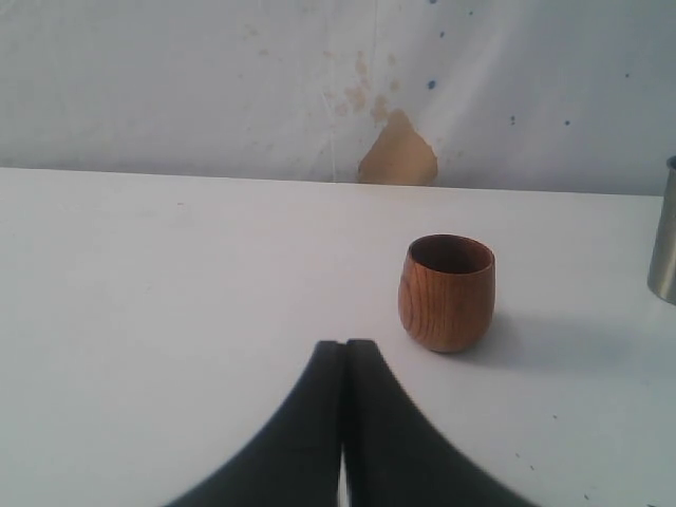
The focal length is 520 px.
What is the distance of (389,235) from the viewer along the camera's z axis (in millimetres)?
603

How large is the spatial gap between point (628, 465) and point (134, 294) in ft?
1.342

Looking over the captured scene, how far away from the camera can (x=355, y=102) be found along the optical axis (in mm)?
716

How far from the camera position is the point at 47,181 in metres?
0.730

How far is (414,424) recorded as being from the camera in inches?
3.19

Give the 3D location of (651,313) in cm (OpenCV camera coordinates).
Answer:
(28.1, 7.4, 46.9)

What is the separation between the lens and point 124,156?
0.785m

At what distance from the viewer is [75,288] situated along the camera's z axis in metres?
0.491

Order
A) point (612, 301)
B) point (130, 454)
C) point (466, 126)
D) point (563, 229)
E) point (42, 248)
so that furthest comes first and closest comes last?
point (466, 126) > point (563, 229) > point (42, 248) > point (612, 301) > point (130, 454)

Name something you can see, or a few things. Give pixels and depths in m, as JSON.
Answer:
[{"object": "steel tumbler", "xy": [664, 248], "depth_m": 0.478}, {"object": "wooden cup", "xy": [447, 292], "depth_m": 0.381}]

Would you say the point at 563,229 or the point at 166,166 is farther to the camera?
the point at 166,166

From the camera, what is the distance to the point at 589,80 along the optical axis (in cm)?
67.7

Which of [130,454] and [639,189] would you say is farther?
[639,189]

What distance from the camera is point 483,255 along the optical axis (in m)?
0.416

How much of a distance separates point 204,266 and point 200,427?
8.37 inches

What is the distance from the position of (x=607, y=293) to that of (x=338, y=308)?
258 millimetres

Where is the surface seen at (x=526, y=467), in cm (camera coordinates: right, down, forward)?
(11.6, 14.4, 32.0)

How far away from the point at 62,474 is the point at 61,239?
0.329 meters
